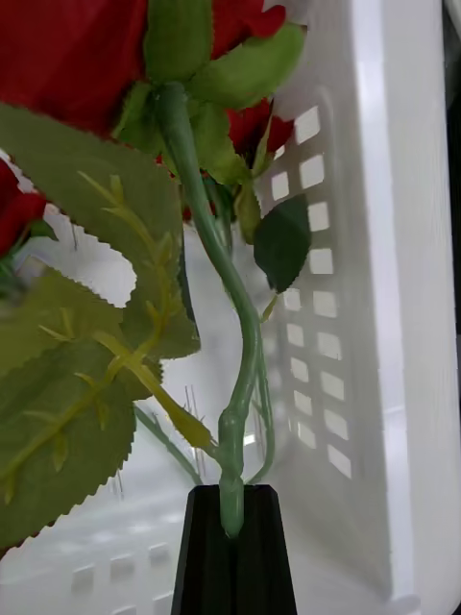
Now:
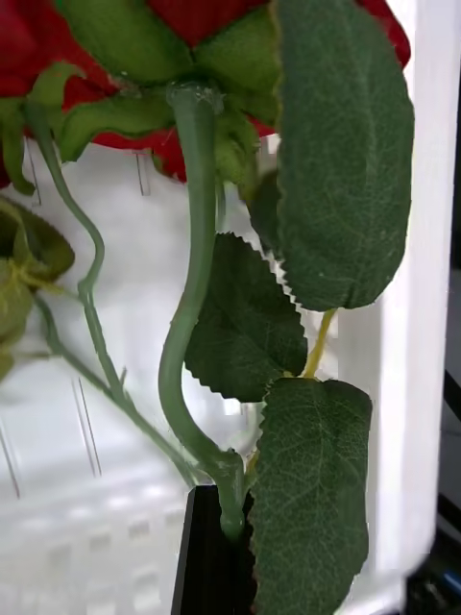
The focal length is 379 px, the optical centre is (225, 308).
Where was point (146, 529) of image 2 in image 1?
[166, 555]
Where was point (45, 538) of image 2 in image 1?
[69, 562]
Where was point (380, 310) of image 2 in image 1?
[378, 330]
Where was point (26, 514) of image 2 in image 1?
[52, 537]
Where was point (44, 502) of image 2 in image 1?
[69, 525]
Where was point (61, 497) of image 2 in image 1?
[86, 520]
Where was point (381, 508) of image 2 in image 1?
[395, 528]
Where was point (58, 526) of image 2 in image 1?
[81, 550]
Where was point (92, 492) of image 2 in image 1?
[115, 516]
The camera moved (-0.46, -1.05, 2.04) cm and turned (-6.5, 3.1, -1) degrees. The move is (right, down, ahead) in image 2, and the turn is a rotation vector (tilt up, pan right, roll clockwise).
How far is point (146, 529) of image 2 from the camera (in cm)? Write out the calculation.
Match in image 1: (166, 555)
Lens distortion: small
Corrected for the turn = (166, 555) rotated by (6.5, -3.1, 1) degrees = (145, 499)
Shift in y = 499 - 529 = -30 px
Pixels from centre = 499 - 308 = 191 px
Depth = (focal length × move down - pixels from centre × move ahead) / shift = (379 × (-1.05) - 191 × 2.04) / (-30) = (-397.95 - 389.64) / (-30) = -787.59 / (-30) = 26.3 cm
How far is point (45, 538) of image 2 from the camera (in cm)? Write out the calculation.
Match in image 1: (69, 562)
Lens distortion: small
Corrected for the turn = (69, 562) rotated by (6.5, -3.1, 1) degrees = (52, 506)
Shift in y = 506 - 538 = -32 px
Pixels from centre = 506 - 308 = 198 px
Depth = (focal length × move down - pixels from centre × move ahead) / shift = (379 × (-1.05) - 198 × 2.04) / (-32) = (-397.95 - 403.92) / (-32) = -801.87 / (-32) = 25.1 cm
